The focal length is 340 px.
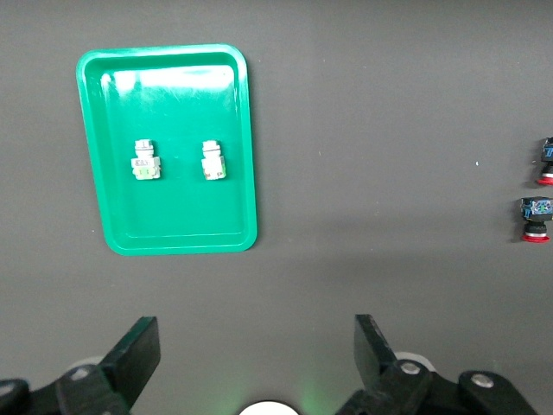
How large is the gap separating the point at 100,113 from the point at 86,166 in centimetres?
9.7

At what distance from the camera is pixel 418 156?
0.560m

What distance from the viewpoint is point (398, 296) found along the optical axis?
62.3cm

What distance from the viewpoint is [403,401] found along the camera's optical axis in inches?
3.41

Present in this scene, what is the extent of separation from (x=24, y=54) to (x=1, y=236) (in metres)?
0.321

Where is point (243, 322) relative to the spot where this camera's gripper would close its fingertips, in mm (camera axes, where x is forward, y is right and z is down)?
(477, -58, 152)

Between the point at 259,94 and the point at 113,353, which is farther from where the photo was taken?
the point at 259,94

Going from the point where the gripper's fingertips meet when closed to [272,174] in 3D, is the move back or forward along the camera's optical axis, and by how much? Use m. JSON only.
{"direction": "forward", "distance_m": 0.408}

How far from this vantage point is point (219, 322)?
2.106 ft

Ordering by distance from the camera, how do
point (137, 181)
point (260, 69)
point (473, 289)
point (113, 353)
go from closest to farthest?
point (113, 353) → point (260, 69) → point (137, 181) → point (473, 289)

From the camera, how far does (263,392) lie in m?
0.679

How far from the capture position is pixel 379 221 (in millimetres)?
589

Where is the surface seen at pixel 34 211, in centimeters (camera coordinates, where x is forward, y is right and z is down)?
(59.3, -43.7, 0.0)

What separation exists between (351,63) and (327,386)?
605 mm

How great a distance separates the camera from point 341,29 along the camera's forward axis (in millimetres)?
516

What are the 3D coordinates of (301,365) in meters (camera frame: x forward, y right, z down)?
(0.663, 0.045, 0.306)

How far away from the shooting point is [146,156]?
54.1 centimetres

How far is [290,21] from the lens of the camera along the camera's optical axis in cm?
51.4

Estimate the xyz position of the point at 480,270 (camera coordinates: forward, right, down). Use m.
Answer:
(0.609, 0.370, 0.108)

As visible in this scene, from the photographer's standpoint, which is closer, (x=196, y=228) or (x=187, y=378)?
(x=196, y=228)

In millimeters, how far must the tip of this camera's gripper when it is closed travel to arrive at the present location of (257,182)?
427

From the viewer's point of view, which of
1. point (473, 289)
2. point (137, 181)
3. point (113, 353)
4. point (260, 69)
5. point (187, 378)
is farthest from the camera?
point (187, 378)

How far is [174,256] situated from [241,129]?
263 mm

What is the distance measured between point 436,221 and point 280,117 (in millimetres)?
328

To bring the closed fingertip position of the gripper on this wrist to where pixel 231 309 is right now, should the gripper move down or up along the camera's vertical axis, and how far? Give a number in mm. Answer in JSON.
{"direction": "down", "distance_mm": 125}

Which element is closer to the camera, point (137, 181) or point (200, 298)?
point (137, 181)

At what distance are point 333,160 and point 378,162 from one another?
0.076 m
